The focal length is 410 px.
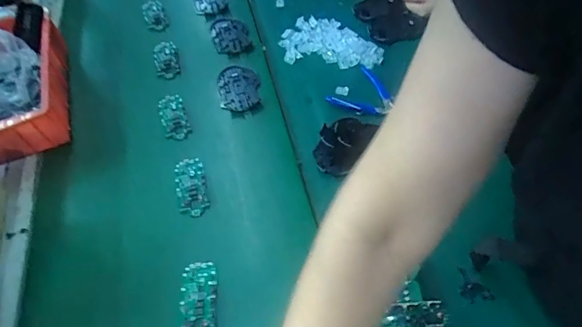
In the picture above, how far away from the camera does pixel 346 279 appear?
0.317m

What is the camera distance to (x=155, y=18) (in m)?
0.876

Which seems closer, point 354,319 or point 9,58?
point 354,319

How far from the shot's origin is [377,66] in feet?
2.436

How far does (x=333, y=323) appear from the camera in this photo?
32.4cm

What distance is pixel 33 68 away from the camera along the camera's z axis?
0.703 m

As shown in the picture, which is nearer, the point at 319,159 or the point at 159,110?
the point at 319,159

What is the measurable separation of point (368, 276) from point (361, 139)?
1.007 ft

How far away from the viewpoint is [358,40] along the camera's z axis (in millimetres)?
776

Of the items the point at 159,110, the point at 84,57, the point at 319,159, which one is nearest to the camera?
the point at 319,159

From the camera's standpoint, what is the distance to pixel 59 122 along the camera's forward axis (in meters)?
0.654

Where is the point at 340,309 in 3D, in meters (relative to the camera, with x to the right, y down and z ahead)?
(0.038, 0.113, 0.322)

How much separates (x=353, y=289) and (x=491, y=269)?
0.889 feet

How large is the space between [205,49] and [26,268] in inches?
19.20

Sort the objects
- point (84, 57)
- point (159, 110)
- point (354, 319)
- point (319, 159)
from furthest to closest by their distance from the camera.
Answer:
1. point (84, 57)
2. point (159, 110)
3. point (319, 159)
4. point (354, 319)

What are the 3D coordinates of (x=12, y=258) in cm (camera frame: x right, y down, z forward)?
(-38.7, 13.1, 57.5)

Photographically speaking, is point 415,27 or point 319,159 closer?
point 319,159

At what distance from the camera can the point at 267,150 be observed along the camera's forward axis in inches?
26.31

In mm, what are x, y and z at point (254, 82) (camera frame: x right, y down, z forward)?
(-66, -146, 744)

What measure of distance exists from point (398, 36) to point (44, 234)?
697 millimetres

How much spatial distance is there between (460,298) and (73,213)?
0.579 metres

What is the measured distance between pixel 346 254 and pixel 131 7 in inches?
30.57

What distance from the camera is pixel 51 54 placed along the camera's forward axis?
733mm
